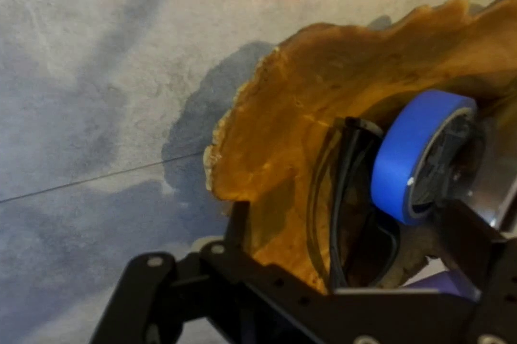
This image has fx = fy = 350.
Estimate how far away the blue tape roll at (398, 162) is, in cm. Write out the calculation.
Actual size ≈ 8.7 cm
Opposite edges: (388, 213), (445, 91)
Size in the image = √((445 − 388)² + (213 − 91)²) = 135 px
Distance from the camera = focal length × actual size ÷ size in the image = 350 × 8.7 ÷ 135 = 22.6 cm
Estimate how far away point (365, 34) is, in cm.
18.0
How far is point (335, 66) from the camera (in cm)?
20.0
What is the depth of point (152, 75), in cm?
20.8
